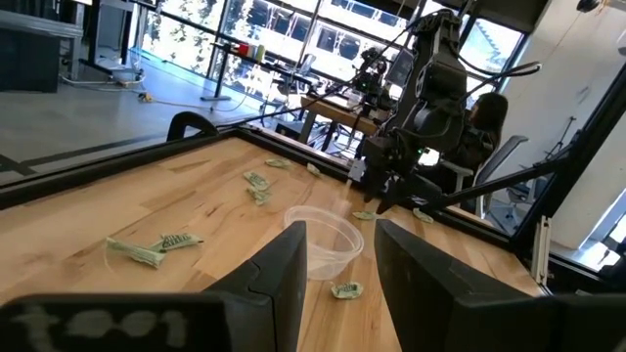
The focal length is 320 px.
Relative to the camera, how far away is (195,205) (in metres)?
0.443

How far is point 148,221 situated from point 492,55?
14.254 ft

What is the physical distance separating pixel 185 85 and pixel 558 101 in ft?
15.827

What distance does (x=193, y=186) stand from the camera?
491mm

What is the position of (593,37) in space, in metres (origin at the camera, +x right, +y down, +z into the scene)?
(2.920, -1.496, 3.300)

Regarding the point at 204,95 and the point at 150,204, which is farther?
the point at 204,95

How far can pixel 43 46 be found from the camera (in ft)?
9.447

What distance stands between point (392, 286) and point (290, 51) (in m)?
4.371

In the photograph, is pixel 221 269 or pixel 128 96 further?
pixel 128 96

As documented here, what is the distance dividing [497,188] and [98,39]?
16.095 feet

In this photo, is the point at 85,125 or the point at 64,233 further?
the point at 85,125

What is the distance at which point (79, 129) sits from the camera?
8.267 feet

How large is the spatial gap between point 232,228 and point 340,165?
44.8cm

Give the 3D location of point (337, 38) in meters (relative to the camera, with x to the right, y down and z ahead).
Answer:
(0.280, -1.763, 3.943)

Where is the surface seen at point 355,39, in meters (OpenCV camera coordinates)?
(0.493, -1.727, 3.889)

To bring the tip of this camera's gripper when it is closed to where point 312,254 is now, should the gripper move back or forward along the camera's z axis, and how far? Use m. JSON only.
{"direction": "forward", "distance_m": 0.242}

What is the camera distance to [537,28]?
11.306ft

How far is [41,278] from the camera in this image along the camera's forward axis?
0.259m

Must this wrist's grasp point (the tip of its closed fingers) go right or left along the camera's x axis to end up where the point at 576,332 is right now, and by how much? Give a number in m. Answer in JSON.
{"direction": "right", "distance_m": 0.020}

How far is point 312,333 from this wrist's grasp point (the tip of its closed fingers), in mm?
238

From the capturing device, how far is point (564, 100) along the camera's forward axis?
3495mm

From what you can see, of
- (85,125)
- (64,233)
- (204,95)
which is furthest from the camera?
(204,95)

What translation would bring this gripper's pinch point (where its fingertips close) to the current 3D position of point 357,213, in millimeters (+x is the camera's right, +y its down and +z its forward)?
(72, 47, 511)

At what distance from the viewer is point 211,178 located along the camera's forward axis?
0.538 metres

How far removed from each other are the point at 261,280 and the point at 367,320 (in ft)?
1.077

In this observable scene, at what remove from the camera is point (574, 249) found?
351.4 cm

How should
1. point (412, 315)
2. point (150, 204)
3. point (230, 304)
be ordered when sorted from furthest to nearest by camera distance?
point (150, 204)
point (412, 315)
point (230, 304)
